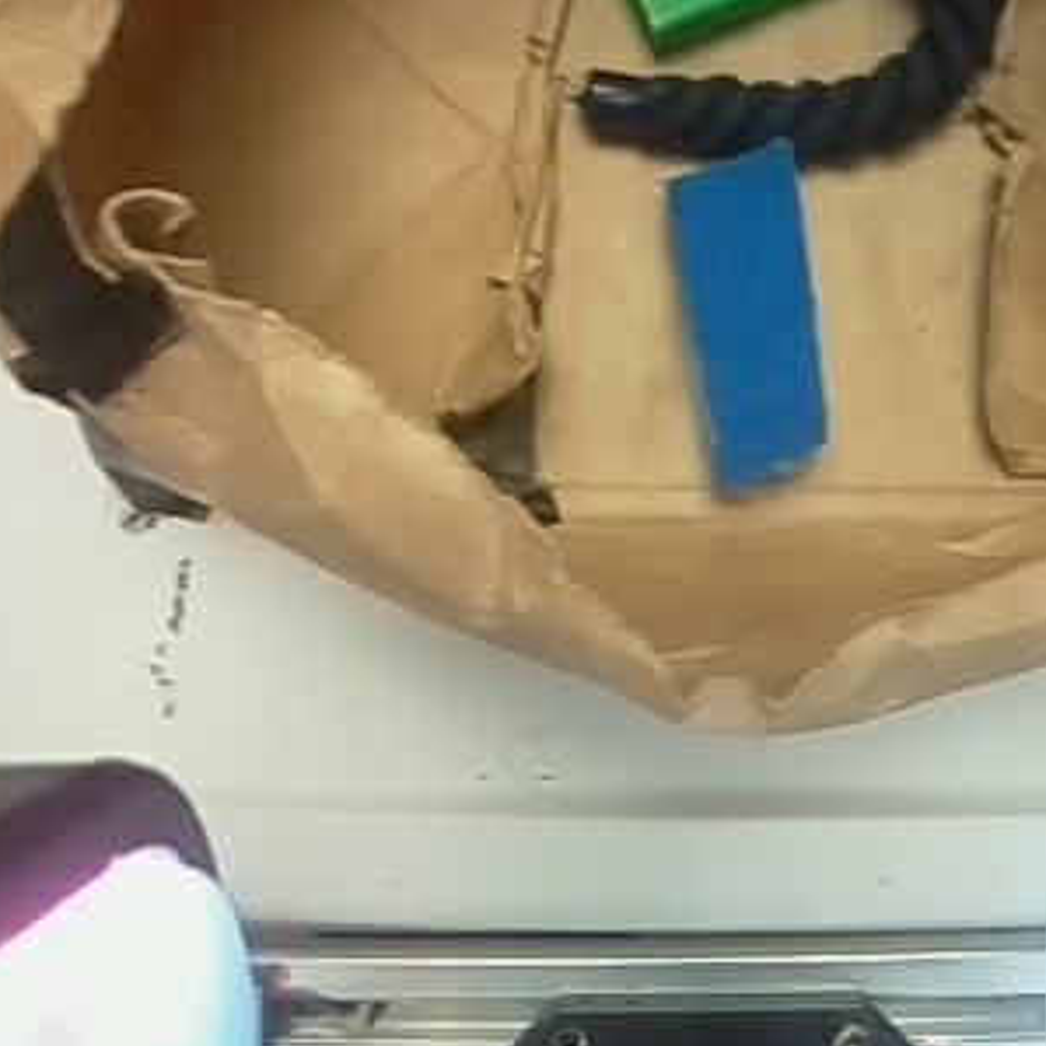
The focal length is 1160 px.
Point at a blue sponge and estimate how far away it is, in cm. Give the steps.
Pixel: (736, 215)
Edges: (728, 163), (778, 477)
Size in pixels = sqrt((778 - 728)^2 + (477 - 163)^2) = 318 px
True size ≈ 6.9 cm
Distance = focal length * true size / size in pixels = 1160 * 6.9 / 318 = 25.2 cm
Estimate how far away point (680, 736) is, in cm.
26.0
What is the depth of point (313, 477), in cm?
14.5
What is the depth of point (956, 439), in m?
0.262
